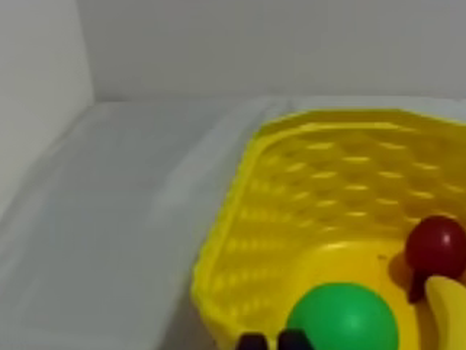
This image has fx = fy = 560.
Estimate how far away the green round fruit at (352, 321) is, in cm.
33.5
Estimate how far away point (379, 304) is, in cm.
32.5
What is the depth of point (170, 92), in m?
0.717
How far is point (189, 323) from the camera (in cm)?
39.3
